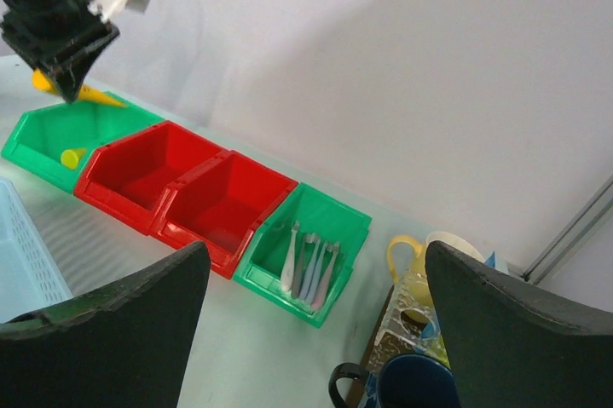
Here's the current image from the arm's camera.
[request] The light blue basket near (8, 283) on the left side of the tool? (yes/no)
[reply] yes
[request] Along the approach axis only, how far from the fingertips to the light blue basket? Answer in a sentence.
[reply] Moving straight along its axis, the tool tip reaches the level of the light blue basket after 3.7 inches.
